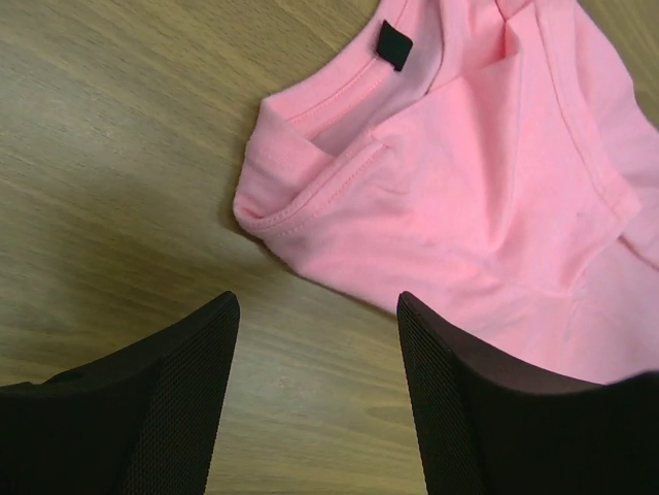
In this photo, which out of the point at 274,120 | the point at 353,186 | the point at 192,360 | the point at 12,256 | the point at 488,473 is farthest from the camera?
the point at 353,186

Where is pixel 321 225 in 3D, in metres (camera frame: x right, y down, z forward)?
(-0.005, -0.013, 0.184)

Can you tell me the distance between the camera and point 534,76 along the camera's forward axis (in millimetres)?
235

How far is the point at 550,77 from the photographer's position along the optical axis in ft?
0.804

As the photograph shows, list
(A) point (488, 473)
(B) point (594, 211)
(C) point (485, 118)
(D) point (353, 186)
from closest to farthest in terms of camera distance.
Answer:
1. (A) point (488, 473)
2. (D) point (353, 186)
3. (C) point (485, 118)
4. (B) point (594, 211)

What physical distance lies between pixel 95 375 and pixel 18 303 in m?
0.083

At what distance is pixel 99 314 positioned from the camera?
145mm

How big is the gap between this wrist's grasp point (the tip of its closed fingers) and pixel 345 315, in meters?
0.055

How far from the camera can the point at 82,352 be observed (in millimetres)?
144

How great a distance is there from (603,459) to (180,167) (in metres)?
0.150

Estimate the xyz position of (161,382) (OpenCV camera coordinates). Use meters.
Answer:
(-0.036, 0.027, 0.085)

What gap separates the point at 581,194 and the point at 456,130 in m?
0.128

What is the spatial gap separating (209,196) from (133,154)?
1.20 inches

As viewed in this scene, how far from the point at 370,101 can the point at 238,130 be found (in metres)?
0.062

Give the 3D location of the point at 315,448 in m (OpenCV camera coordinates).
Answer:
(-0.009, 0.099, 0.204)

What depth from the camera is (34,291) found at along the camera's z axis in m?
0.134

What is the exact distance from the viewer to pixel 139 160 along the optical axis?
0.474 ft

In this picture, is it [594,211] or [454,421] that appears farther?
[594,211]

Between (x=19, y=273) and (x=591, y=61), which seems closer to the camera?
(x=19, y=273)

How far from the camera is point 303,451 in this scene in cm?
20.0

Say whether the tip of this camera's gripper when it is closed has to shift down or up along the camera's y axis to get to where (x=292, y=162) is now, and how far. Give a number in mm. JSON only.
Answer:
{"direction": "up", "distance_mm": 54}

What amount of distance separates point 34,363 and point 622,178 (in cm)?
37.0

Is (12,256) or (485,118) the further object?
(485,118)

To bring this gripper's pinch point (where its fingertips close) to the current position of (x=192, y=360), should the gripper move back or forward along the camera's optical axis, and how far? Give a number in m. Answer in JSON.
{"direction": "back", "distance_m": 0.047}

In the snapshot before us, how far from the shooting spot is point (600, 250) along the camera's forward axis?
0.986 ft

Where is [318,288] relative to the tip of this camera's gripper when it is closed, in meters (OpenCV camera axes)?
(-0.001, 0.000, 0.042)

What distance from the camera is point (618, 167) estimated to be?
0.300 m
